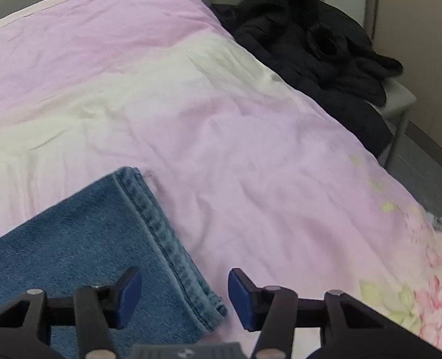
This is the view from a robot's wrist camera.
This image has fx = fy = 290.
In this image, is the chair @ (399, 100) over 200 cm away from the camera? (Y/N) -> N
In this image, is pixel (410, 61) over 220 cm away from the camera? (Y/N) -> N
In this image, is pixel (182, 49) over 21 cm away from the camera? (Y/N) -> Y
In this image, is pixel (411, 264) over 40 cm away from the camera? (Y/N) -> N
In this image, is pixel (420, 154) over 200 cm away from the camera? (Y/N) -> N
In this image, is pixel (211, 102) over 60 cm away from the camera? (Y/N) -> N
